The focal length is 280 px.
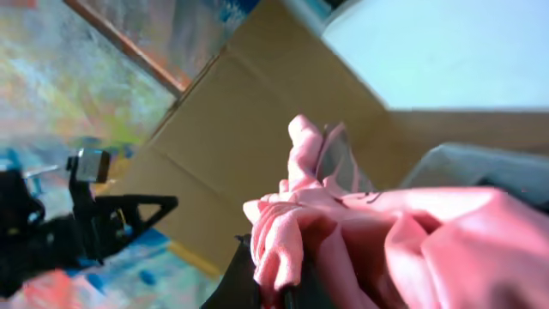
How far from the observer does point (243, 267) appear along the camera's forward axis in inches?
2.81

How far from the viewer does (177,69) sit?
844 mm

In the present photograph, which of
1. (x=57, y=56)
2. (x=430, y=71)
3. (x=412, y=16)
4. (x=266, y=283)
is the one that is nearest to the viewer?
(x=266, y=283)

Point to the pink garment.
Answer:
[386,232]

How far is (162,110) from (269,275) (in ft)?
2.887

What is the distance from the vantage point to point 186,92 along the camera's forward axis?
2.835ft

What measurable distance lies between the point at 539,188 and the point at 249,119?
71.2cm

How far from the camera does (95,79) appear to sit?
0.817 metres

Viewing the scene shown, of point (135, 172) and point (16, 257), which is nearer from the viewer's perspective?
point (16, 257)

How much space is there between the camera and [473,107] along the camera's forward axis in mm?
650

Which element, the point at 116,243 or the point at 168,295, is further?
the point at 168,295

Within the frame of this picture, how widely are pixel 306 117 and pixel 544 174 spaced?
2.148ft

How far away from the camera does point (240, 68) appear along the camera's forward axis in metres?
0.874

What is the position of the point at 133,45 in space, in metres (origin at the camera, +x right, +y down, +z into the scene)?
(-0.407, -0.315, 0.811)

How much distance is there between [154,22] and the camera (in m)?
0.808

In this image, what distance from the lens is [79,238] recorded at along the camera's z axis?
30.3cm

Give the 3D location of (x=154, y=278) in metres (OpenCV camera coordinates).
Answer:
(-0.409, 0.437, 0.965)

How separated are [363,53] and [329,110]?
20.6 centimetres
